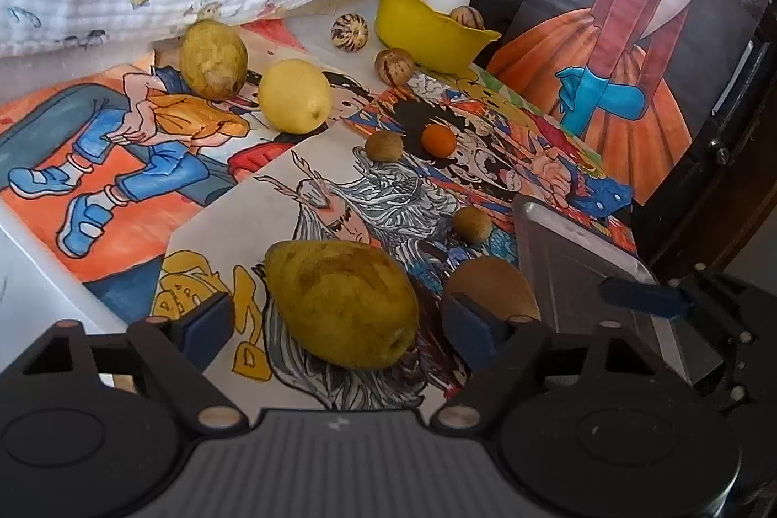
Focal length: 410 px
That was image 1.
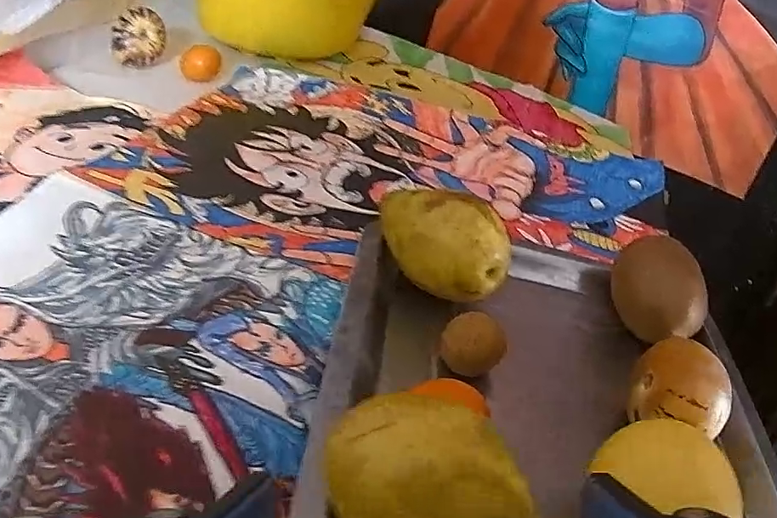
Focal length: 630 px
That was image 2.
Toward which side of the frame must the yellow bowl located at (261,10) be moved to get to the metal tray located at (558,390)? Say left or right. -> right
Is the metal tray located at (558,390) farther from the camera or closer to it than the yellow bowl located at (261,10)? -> closer
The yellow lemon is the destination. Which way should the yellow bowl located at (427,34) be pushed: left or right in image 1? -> left
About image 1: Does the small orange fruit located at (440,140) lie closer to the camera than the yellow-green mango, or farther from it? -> farther
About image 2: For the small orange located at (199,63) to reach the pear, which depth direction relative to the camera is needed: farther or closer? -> closer
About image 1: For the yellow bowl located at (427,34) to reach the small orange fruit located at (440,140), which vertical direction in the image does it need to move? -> down
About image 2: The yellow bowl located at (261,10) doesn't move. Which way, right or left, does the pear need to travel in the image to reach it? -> left
